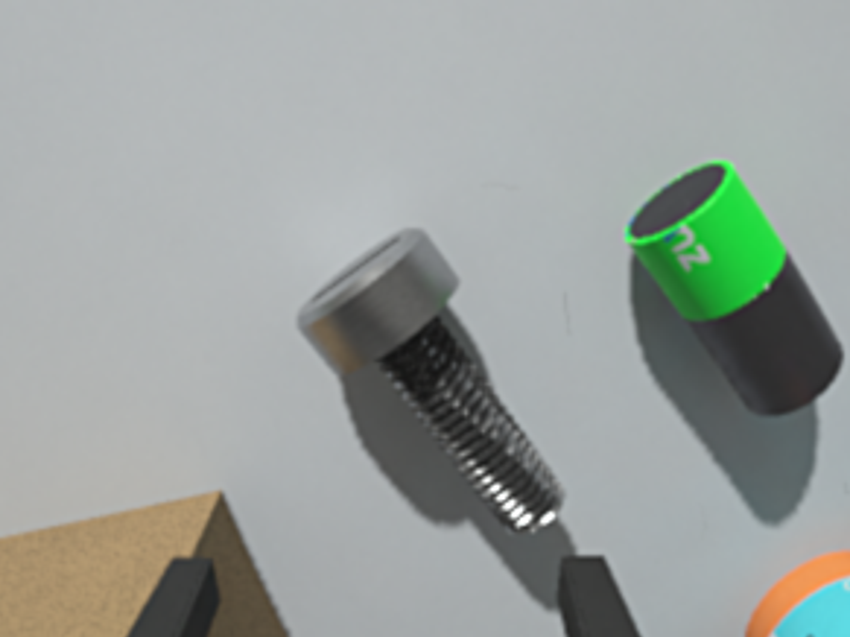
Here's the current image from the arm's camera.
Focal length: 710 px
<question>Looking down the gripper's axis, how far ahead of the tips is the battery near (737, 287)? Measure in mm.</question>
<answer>32 mm.</answer>
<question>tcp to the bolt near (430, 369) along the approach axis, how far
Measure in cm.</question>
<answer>3.7 cm.</answer>
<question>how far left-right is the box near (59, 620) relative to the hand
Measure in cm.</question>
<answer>Left 8.6 cm.</answer>
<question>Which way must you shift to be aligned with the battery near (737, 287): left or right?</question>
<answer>Right.</answer>
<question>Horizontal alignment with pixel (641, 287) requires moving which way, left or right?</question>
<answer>Right.</answer>
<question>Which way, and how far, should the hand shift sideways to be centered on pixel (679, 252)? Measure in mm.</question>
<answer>Right 67 mm.</answer>
